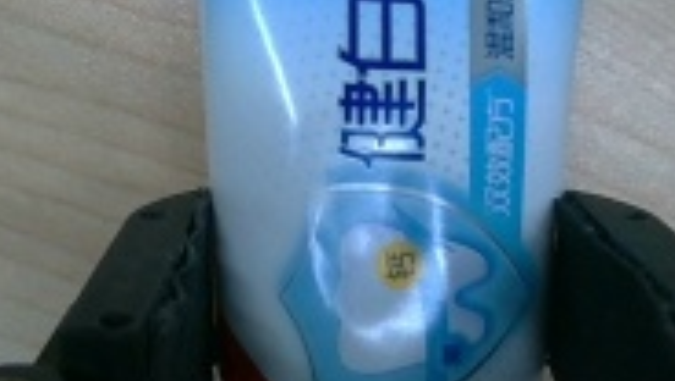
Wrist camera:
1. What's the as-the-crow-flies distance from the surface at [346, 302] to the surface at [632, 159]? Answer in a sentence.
The Euclidean distance from the surface at [346, 302] to the surface at [632, 159] measures 6.1 centimetres.
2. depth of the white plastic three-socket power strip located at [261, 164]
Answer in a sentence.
I can't see the white plastic three-socket power strip here.
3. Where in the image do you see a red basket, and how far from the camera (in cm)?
I can't answer that: there isn't a red basket in the photo.
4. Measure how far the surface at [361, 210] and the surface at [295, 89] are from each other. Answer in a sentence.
The vector from the surface at [361, 210] to the surface at [295, 89] has a length of 1.4 centimetres.
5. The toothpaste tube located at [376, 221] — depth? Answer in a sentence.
The picture puts the toothpaste tube located at [376, 221] at a depth of 8.0 centimetres.
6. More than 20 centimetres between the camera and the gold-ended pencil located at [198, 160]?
I'd need a view that shows the gold-ended pencil, and this one doesn't.
